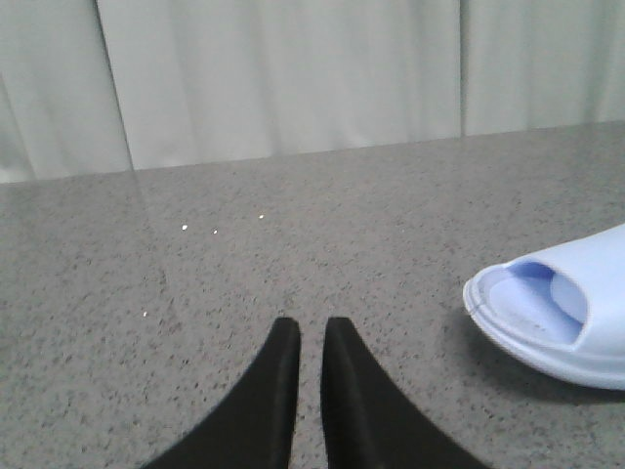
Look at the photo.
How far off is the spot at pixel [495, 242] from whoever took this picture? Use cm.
39 centimeters.
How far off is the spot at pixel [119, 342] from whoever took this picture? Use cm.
31 centimeters.
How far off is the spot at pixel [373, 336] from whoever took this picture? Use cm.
30 centimeters.
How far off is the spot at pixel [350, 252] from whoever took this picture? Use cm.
39 centimeters.
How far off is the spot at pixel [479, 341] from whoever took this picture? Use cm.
29 centimeters.
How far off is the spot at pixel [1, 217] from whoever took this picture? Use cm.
51 centimeters.
